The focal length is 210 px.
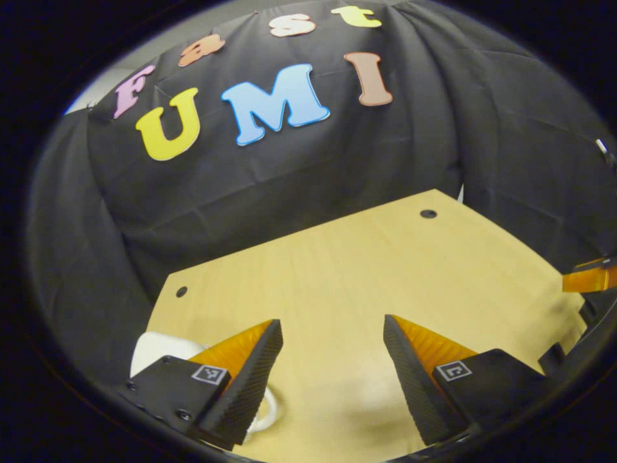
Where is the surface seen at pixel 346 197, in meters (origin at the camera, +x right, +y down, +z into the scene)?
(0.188, -0.196, 0.999)

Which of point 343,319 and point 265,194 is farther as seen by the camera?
point 265,194

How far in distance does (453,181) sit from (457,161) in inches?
5.67

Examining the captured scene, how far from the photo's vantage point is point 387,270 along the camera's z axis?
493 millimetres

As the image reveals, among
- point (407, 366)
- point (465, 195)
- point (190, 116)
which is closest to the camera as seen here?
point (407, 366)

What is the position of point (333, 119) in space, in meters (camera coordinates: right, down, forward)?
(0.099, -0.571, 0.790)

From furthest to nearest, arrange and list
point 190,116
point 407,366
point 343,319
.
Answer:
1. point 190,116
2. point 343,319
3. point 407,366

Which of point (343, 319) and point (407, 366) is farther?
point (343, 319)

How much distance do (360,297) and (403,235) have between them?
0.279m

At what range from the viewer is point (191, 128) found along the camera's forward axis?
0.746 m

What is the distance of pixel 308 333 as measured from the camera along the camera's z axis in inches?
15.67

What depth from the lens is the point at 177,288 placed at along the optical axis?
0.675m

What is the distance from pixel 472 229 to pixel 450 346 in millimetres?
618

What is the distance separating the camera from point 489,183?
748 millimetres

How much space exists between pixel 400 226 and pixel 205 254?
1.025 meters

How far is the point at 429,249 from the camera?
19.84 inches

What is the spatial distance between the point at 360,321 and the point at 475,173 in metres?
1.068

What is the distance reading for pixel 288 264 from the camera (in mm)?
631

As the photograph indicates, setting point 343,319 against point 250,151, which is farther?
point 250,151

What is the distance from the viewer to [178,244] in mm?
1041

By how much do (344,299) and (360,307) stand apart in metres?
0.048

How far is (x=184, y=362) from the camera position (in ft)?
0.219

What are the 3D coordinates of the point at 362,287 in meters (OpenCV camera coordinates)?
(0.129, 0.155, 0.468)
